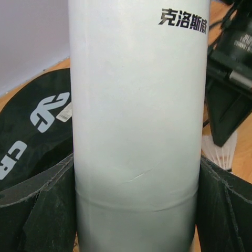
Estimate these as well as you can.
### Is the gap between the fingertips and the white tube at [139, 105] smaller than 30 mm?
no

